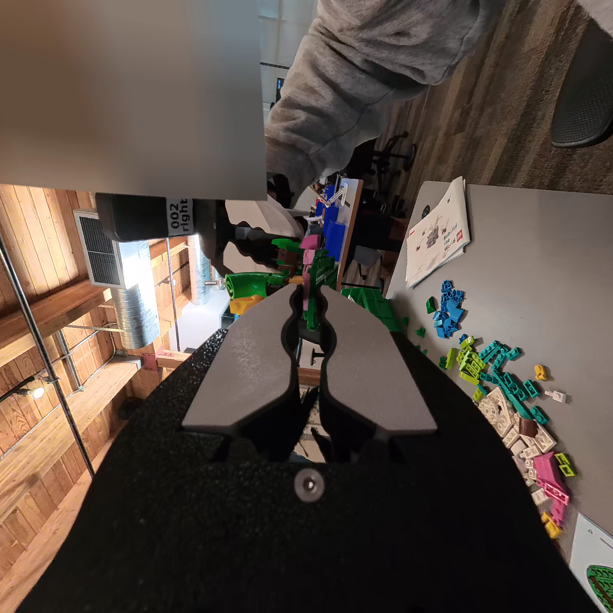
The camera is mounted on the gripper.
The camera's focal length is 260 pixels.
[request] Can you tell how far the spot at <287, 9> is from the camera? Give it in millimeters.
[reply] 4411 mm
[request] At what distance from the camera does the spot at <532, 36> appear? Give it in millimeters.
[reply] 1247 mm
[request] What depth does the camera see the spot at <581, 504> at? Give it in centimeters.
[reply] 20.7 cm
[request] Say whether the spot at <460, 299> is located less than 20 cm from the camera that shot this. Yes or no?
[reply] no
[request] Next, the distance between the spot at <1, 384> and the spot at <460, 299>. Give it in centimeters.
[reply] 357.0 cm
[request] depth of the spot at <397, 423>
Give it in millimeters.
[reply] 65 mm
